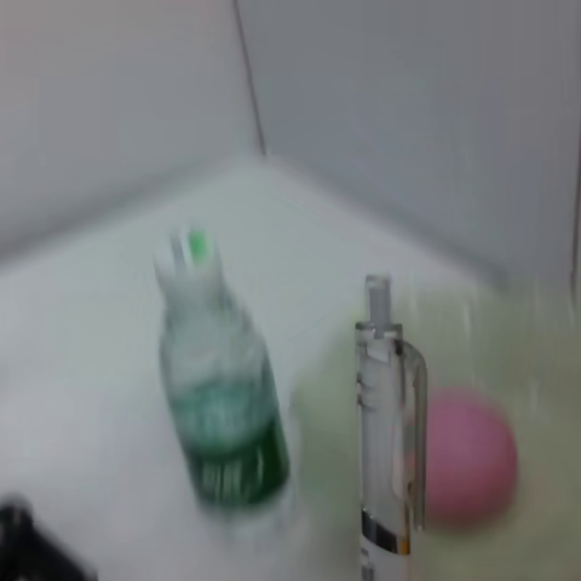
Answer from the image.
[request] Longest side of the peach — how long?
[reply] Tip to tip, the peach measures about 68 millimetres.
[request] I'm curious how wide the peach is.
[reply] From the image, the width of the peach is estimated at 48 millimetres.
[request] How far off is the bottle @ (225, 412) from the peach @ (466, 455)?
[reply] The peach and the bottle sit about 126 millimetres from each other.
